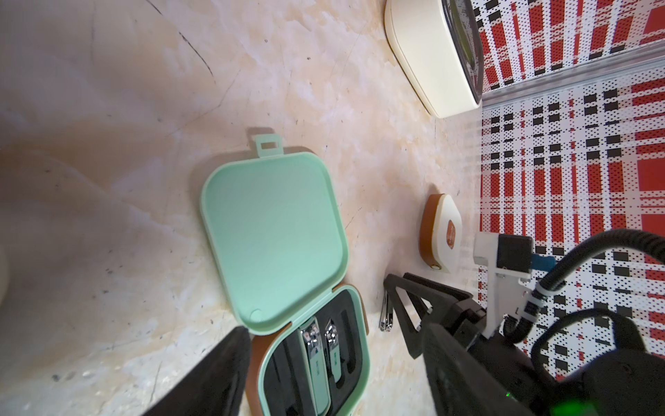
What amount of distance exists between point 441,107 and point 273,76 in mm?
287

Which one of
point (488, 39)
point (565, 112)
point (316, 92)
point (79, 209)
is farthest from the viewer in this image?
point (565, 112)

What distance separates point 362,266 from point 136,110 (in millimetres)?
213

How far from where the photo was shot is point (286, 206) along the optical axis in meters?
0.177

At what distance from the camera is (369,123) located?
0.262m

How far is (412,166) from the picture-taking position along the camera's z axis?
342mm

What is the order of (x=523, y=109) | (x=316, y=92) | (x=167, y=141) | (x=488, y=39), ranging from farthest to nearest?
(x=523, y=109), (x=488, y=39), (x=316, y=92), (x=167, y=141)

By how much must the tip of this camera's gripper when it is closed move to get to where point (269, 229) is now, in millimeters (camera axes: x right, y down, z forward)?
(-46, -35, 70)

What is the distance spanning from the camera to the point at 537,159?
2.116ft

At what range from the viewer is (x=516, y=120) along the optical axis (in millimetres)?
693

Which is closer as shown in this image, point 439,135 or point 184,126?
point 184,126

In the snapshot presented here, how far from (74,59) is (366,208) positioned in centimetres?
22.3

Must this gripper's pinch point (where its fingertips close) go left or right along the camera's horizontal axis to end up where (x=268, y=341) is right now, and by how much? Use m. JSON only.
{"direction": "left", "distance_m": 0.043}

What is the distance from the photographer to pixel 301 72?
0.191 m

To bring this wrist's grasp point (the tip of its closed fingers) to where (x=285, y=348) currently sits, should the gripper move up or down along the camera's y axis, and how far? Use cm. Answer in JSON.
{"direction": "down", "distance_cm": 4.4}

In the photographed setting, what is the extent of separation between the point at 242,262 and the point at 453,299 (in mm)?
197

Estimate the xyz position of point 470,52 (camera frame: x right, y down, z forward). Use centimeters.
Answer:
(18.4, -19.3, 31.4)

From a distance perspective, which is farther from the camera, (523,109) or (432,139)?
(523,109)

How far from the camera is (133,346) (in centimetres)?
11.3

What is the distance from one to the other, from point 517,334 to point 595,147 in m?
0.645

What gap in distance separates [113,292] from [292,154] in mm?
124

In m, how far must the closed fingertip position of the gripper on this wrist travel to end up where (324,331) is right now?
0.104

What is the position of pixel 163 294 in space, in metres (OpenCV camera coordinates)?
(-0.089, 0.044, 0.122)

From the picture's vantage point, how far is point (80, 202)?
10.1cm

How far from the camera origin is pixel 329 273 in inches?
7.91

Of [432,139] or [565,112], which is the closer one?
[432,139]

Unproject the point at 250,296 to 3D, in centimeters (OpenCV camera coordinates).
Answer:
(-5.4, 5.5, 15.0)
